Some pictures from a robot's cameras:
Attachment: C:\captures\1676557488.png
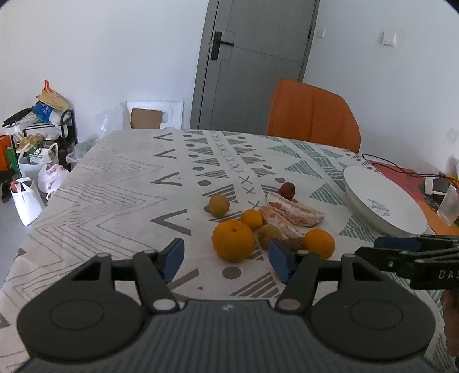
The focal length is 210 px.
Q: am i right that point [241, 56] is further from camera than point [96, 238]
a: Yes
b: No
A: a
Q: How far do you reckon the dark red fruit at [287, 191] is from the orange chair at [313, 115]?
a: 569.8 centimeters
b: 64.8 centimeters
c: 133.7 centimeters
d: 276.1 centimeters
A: b
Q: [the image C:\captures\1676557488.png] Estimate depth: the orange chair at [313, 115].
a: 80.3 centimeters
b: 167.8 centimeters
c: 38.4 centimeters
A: a
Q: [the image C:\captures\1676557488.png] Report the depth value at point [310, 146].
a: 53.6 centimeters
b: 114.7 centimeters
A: a
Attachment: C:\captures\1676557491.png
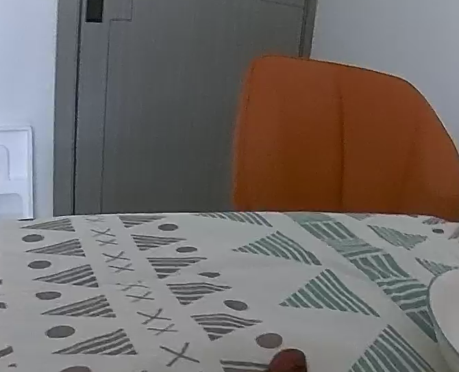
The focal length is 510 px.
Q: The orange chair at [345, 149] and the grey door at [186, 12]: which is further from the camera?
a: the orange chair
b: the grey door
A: b
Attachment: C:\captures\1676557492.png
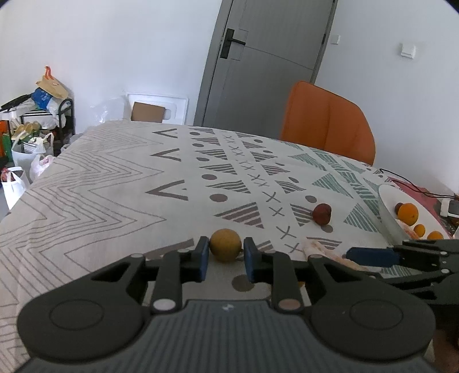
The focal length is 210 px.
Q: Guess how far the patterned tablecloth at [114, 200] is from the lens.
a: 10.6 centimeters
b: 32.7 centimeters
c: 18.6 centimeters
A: c
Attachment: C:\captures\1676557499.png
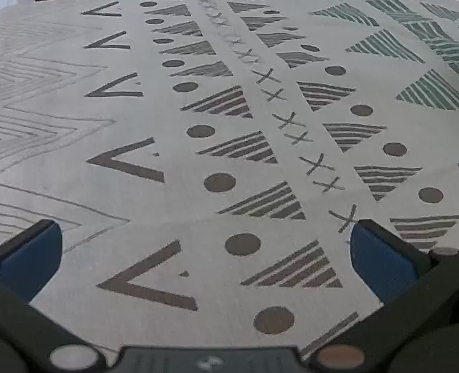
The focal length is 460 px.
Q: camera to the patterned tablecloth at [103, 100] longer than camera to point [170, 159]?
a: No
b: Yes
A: b
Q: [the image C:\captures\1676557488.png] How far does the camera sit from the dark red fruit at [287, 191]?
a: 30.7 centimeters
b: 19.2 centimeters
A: a
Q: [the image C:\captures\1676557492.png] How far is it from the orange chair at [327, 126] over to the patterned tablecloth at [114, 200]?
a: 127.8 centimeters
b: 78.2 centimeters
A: b
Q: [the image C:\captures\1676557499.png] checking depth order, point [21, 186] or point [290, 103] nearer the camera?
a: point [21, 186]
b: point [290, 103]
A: a
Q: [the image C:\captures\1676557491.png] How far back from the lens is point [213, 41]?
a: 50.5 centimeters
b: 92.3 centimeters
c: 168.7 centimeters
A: c
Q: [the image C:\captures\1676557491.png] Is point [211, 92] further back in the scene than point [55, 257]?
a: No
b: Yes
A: b
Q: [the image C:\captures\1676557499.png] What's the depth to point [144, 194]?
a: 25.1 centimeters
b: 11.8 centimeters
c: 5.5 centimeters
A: a
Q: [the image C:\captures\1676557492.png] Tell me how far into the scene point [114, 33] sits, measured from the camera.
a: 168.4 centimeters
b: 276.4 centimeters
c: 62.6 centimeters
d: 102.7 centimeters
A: d
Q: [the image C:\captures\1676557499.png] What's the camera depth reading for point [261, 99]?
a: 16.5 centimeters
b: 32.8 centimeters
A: b
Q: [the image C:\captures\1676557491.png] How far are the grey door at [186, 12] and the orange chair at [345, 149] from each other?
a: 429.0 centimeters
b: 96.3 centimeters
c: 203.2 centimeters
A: b
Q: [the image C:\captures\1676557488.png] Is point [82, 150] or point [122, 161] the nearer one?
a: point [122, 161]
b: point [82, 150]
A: a
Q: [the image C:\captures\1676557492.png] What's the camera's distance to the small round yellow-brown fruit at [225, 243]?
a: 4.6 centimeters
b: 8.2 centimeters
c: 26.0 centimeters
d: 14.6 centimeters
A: d
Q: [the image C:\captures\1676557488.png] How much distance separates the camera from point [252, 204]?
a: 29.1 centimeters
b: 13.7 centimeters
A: a
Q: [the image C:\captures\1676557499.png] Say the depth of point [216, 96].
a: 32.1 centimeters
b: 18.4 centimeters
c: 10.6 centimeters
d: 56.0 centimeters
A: a
